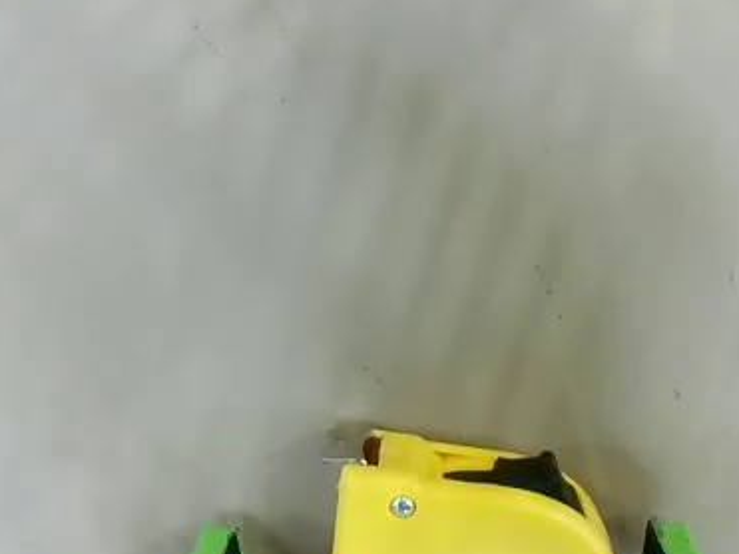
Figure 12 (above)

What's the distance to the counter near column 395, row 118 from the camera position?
12.6 cm.
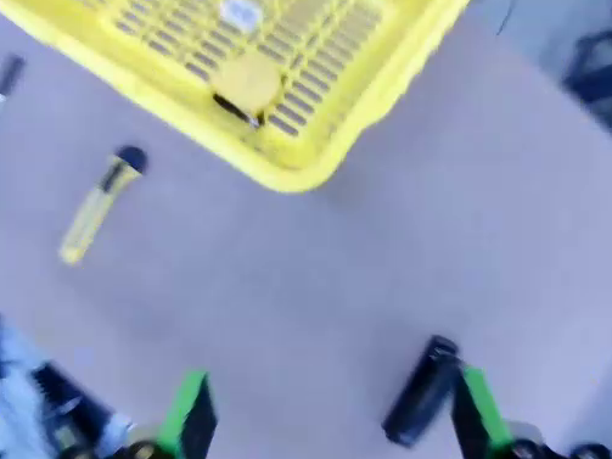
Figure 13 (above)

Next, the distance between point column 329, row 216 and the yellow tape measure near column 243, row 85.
15.1 cm.
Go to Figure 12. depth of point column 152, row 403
14.5 cm.
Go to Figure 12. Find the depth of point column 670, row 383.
13.3 cm.
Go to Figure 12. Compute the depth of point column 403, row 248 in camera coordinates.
13.2 cm.
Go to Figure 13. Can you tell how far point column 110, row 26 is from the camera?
42.1 cm.
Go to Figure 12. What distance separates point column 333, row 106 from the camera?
12.7 cm.
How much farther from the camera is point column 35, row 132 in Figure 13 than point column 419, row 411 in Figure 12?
29.6 cm.
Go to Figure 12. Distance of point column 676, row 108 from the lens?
12.0 cm.
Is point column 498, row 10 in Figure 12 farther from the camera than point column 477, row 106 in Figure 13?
No.
